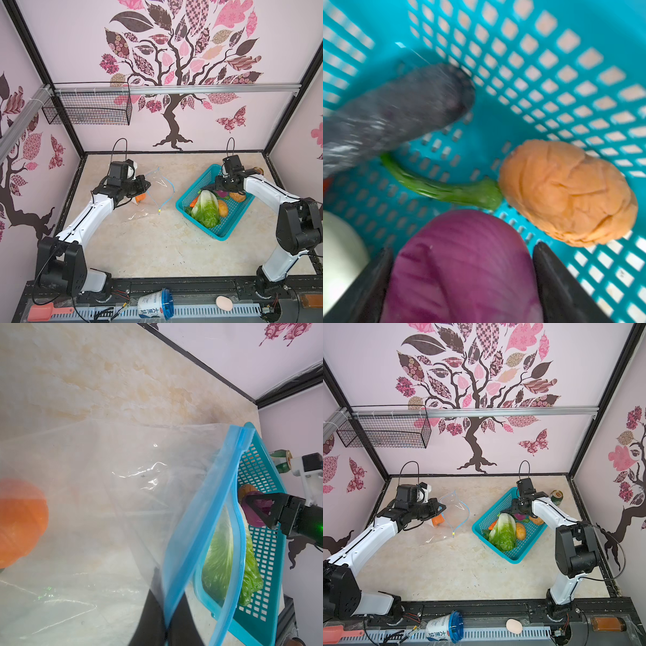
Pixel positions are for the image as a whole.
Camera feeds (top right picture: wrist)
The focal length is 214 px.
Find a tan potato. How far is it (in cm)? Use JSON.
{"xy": [570, 193], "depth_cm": 11.0}
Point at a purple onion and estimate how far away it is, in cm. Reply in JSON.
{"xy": [464, 276], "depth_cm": 7.0}
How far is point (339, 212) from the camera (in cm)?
16.3
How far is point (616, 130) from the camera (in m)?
0.11
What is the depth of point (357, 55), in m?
0.15
